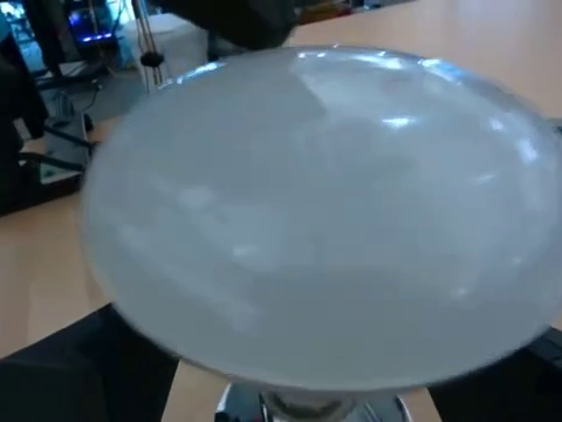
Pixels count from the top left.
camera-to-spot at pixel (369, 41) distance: 79.8 centimeters
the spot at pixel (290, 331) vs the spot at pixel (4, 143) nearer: the spot at pixel (290, 331)
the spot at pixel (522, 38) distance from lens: 71.4 centimeters
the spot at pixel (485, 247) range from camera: 6.5 centimeters
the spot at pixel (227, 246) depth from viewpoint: 6.5 centimeters
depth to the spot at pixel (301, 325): 5.9 centimeters
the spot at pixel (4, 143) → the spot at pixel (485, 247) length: 43.2 centimeters
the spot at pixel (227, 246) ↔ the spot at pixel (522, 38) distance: 84.8 centimeters
